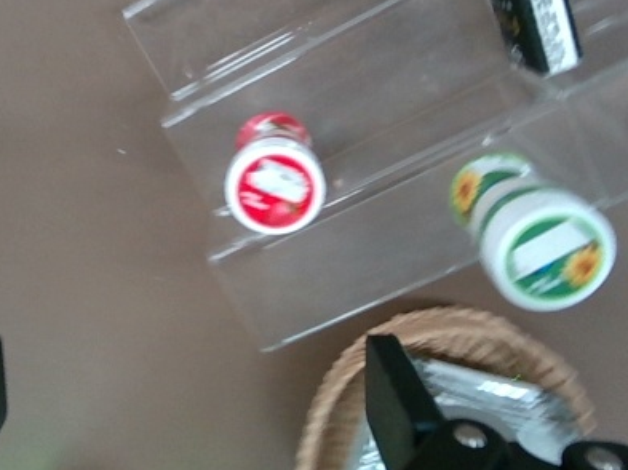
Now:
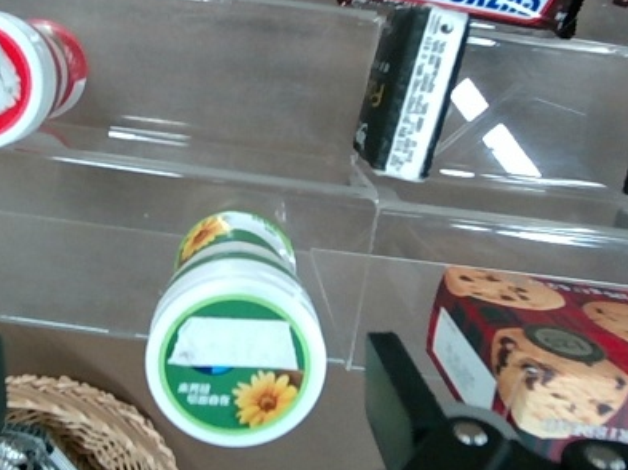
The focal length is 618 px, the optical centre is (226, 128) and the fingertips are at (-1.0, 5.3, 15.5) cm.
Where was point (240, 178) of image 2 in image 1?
[463, 142]
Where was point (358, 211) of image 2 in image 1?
[551, 109]
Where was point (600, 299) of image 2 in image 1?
out of view
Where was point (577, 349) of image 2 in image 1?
out of view
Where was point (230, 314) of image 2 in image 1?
[534, 236]
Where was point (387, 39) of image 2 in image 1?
out of view
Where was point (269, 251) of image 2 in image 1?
[518, 180]
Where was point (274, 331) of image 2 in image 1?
[564, 229]
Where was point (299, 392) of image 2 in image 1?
[602, 249]
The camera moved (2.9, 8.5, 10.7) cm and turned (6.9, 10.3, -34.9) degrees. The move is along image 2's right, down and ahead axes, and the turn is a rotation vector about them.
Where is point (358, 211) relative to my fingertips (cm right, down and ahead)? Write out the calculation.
Same point in image 1: (551, 109)
Lens distortion: small
With the camera's turn undone = (551, 109) rotated by (-6.9, -10.3, 34.9) degrees = (366, 327)
Disparity in y = 327 - 211 = 116 px
Pixels from centre = 327 - 128 = 199 px
Depth = (focal length * move down - pixels from centre * move ahead) / disparity = (618 * 8.5 - 199 * 10.7) / 116 = (5253 - 2129.3) / 116 = 3123.7 / 116 = 26.9 cm
Right of the camera = (x - centre x) * depth / focal length = (358 - 226) * 26.9 / 618 = 5.7 cm
Down from the camera = (y - centre y) * depth / focal length = (211 - 128) * 26.9 / 618 = 3.6 cm
From the fingertips = (right, down, depth) - fingertips = (5.7, 3.6, 26.9) - (-1.0, 5.3, 15.5) = (6.7, -1.7, 11.4) cm
Between the fingers? no
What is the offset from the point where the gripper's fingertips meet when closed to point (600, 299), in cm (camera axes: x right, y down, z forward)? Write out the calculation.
Same point in image 1: out of view, so can't triangulate
Depth: about 24.8 cm
Right of the camera: about 15.2 cm
Down from the camera: about 7.0 cm
From the fingertips = (right, down, depth) - fingertips = (15.2, 7.0, 24.8) - (-1.0, 5.3, 15.5) = (16.2, 1.7, 9.3) cm
Between the fingers? no
